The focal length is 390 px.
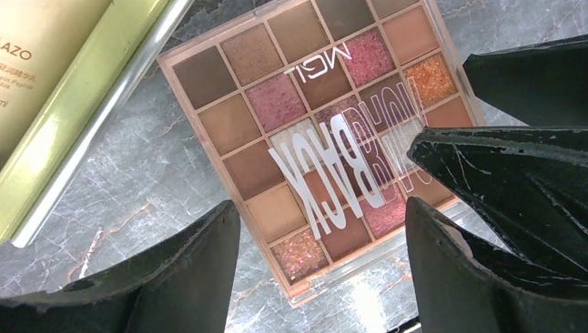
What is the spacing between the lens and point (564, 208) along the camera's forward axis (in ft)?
0.327

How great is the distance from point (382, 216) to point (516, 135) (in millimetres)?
62

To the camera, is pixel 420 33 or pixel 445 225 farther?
pixel 420 33

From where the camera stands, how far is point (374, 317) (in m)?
0.288

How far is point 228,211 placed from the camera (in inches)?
5.17

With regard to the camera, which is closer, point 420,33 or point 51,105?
point 51,105

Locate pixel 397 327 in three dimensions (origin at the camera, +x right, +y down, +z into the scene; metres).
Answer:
(0.080, 0.123, 0.298)

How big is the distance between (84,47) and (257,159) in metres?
0.064

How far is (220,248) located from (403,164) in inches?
2.97

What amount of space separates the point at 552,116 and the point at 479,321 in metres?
0.100

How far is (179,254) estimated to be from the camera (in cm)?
9.4

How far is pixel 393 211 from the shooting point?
0.151 metres

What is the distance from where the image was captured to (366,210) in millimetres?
150

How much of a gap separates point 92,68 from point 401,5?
10.8 cm

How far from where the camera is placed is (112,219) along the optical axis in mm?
212

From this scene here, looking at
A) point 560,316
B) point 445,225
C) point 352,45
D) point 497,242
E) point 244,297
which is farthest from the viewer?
point 497,242

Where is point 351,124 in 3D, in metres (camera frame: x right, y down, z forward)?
(0.022, -0.016, 0.147)

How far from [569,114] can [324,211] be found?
0.097m

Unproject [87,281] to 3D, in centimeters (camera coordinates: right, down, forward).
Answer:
(-4.0, 2.3, 8.1)

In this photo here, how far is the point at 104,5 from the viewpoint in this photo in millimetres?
138

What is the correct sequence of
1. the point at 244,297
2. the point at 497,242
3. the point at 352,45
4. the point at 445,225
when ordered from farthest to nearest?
the point at 497,242 > the point at 244,297 > the point at 352,45 > the point at 445,225

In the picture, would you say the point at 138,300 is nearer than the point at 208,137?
Yes

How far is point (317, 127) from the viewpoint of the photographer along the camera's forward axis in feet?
0.481
